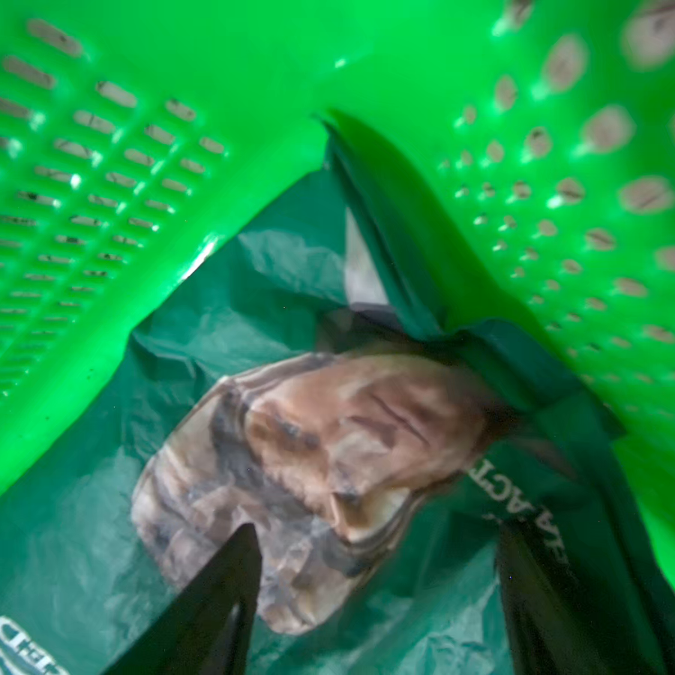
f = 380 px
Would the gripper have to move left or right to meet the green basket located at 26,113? left
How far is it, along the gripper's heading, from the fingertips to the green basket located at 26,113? 0.5 in
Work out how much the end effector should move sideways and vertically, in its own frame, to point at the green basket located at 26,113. 2.5 in left and 3.5 in up
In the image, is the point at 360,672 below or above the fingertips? below
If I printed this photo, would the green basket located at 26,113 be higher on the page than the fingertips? yes
